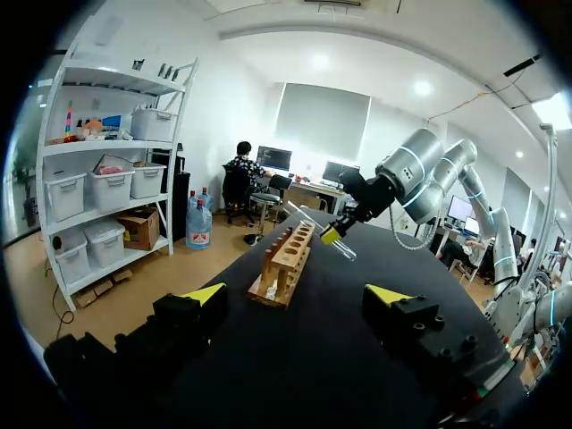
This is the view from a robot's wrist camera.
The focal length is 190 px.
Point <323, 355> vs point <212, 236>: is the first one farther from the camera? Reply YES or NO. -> NO
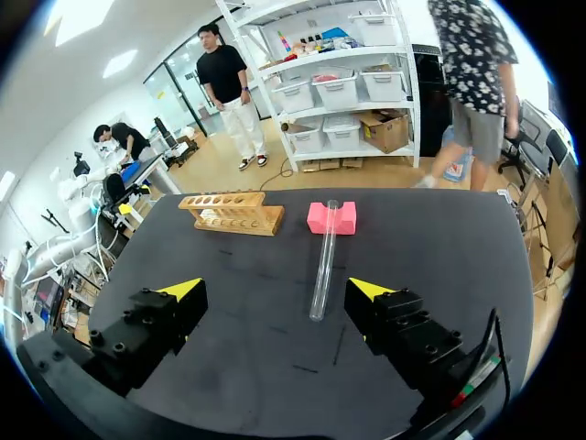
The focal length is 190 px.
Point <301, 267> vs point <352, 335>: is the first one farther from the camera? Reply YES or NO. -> YES
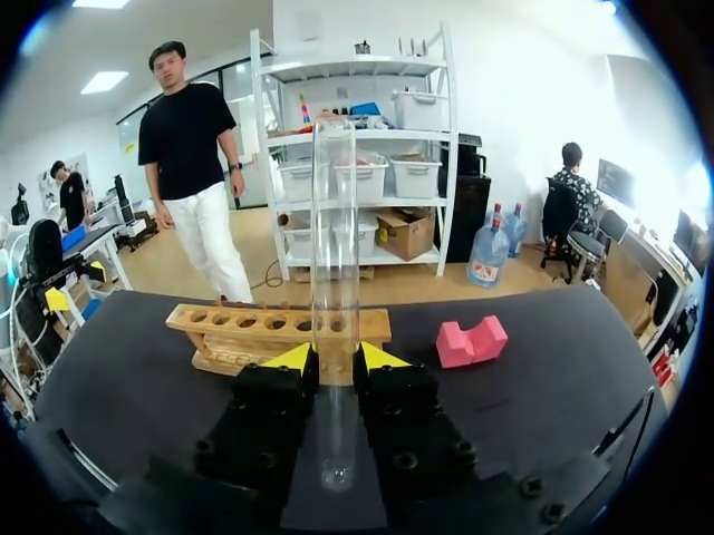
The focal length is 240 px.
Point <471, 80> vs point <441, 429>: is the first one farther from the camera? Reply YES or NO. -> YES
